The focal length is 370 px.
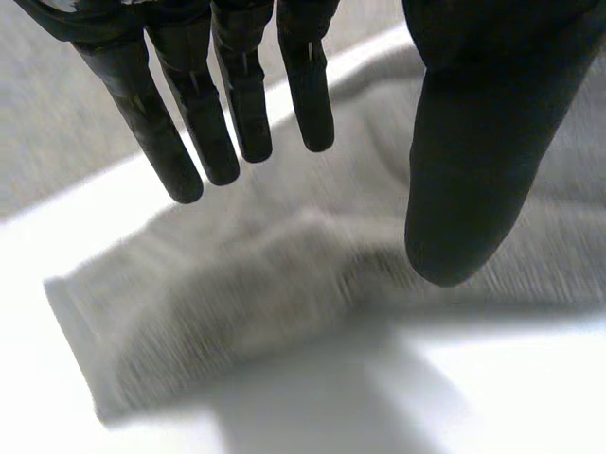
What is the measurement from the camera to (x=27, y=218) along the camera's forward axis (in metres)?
0.589

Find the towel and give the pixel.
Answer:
(285, 275)

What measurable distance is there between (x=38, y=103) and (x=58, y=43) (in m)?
0.101

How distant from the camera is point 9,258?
0.452 m

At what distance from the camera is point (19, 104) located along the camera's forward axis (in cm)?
58.4

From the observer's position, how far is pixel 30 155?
61.4 cm

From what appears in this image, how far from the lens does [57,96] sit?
0.603 m

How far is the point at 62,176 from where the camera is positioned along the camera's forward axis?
64.6 cm

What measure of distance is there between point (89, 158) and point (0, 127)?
128 mm

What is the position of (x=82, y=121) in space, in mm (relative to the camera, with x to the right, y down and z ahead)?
(-379, -187, 632)

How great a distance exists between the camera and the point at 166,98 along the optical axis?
2.213 feet

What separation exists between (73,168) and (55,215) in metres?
0.147

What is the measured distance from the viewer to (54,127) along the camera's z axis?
2.019 feet

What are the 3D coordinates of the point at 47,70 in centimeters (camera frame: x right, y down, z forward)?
(-40.7, -25.5, 58.6)
